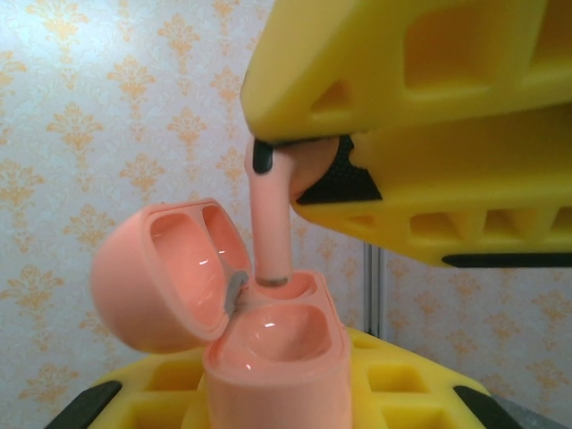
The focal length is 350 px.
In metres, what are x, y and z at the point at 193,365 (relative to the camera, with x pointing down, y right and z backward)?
(0.031, -0.018, -0.072)

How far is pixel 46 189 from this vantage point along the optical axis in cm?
40.5

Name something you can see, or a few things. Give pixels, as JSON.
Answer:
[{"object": "open pink case", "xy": [277, 349]}]

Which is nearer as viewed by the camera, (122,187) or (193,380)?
(193,380)

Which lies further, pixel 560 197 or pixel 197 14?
pixel 197 14

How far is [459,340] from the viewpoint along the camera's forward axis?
696 mm

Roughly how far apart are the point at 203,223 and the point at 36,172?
1.364 ft

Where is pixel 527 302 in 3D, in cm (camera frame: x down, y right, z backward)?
(14.8, 41.9, -59.2)

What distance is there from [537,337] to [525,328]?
21 millimetres

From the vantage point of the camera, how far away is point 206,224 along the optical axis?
8.6cm

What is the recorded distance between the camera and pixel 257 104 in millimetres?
52

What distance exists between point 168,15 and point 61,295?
1.273ft

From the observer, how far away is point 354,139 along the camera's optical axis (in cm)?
7.1

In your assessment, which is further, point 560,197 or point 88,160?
point 88,160

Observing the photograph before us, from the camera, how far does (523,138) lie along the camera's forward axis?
0.199ft

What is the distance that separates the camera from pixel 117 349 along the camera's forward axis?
47.5cm

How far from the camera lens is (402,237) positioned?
0.070 metres

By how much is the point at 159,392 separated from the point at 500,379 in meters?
0.774
